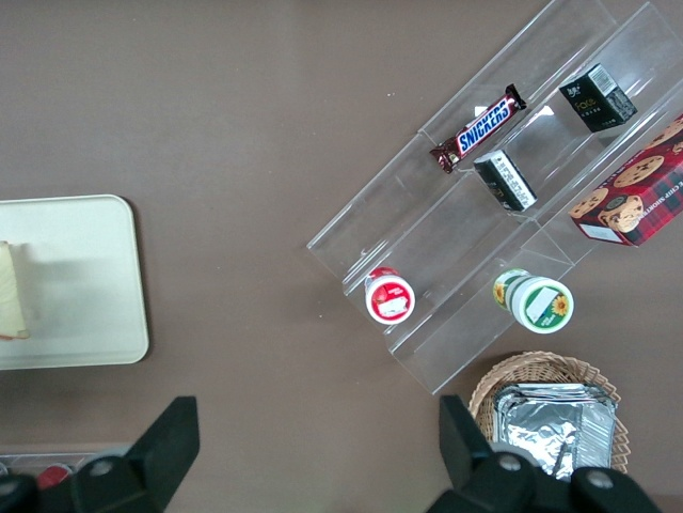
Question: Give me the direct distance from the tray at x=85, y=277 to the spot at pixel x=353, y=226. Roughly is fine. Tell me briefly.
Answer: approx 0.40m

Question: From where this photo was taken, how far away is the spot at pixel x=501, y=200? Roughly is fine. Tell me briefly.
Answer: About 0.47m.

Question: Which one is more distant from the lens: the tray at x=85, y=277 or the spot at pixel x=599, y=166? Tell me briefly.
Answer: Probably the tray at x=85, y=277.

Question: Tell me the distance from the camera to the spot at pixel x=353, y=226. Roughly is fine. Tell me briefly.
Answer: Maybe 0.62m.

